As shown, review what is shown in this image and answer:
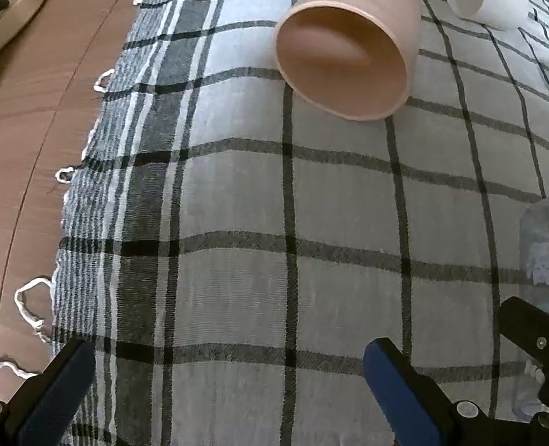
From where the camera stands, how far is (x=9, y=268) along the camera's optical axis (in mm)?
161

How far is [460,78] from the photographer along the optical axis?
19.3 centimetres

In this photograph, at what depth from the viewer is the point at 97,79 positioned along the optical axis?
204mm

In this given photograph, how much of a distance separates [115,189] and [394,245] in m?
0.153

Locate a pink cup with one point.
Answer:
(350,40)

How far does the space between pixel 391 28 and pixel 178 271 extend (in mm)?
152

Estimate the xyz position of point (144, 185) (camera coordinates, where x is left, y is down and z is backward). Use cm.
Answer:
(7.0, -2.1, -16.8)

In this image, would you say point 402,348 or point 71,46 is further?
point 71,46

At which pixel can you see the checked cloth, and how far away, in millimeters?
(233, 205), 164 millimeters

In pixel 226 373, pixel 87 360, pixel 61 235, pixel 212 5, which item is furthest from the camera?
pixel 212 5

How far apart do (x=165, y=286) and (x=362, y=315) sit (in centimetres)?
9.6

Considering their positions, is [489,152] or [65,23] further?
[65,23]

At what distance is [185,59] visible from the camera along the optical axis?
197 mm

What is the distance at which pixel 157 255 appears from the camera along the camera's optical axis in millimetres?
157

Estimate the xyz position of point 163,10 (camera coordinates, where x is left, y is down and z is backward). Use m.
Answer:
(0.083, -0.176, -0.217)

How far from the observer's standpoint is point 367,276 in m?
0.153

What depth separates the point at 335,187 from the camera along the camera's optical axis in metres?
0.167

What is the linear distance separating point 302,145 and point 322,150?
0.011 metres

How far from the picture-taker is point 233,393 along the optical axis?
137 millimetres
